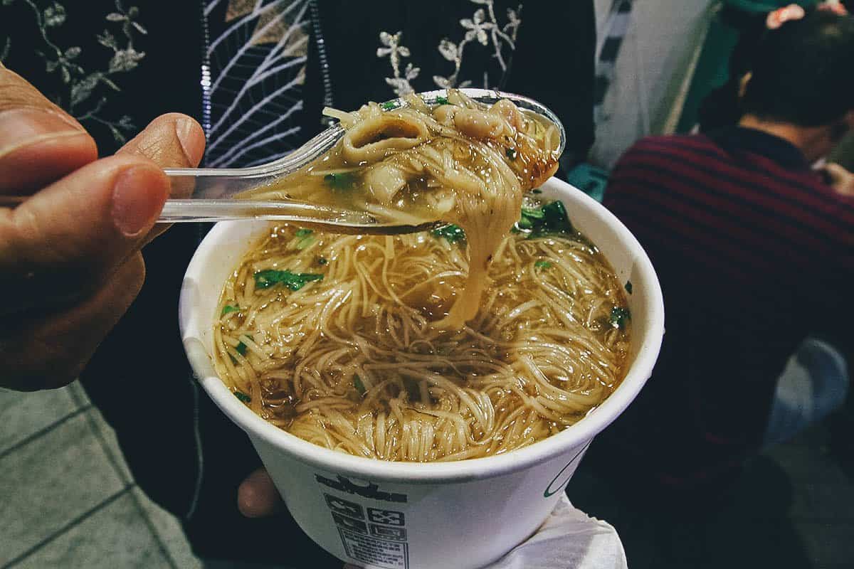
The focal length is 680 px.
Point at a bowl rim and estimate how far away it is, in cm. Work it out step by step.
Position in the image: (438, 467)
Opposite edges: (209, 396), (657, 358)
Span in pixels = √((657 − 209)² + (396 − 358)²) = 450 px
Physical span ≈ 10.5 cm
Depth = focal length × physical span / span in pixels = 680 × 10.5 / 450 = 15.9 cm
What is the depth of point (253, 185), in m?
0.168
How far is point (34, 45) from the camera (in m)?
0.209
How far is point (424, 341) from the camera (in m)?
0.203
